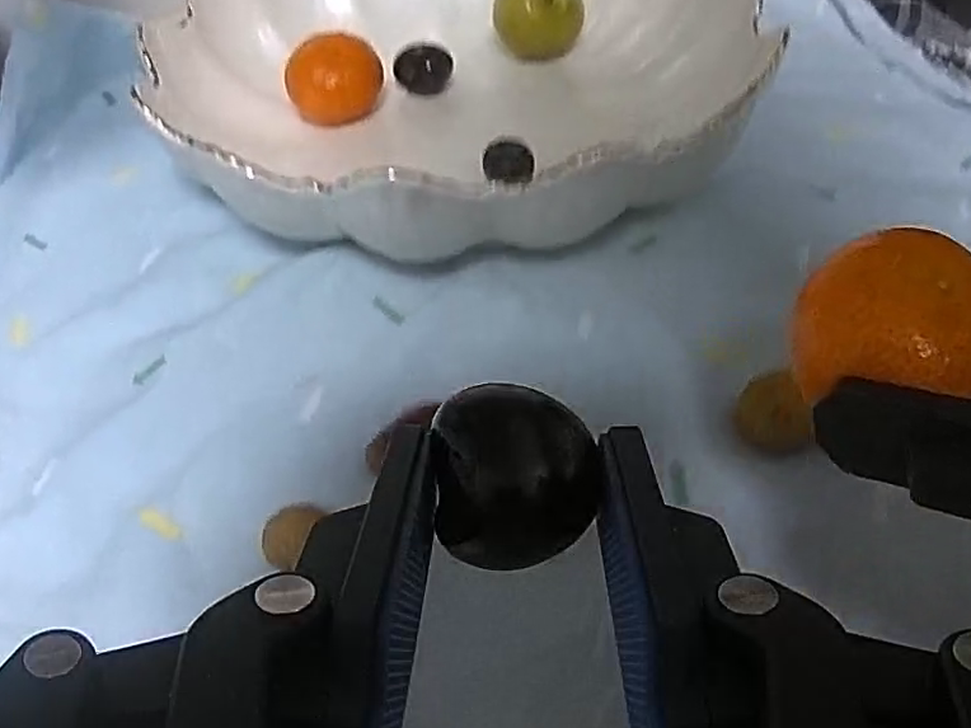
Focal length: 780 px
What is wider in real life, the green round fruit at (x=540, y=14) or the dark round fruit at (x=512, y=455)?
the green round fruit
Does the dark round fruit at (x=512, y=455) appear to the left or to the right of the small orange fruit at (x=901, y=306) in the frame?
left
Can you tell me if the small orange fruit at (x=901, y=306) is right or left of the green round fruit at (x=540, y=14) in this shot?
right
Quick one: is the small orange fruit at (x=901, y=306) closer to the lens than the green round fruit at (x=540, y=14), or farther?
closer
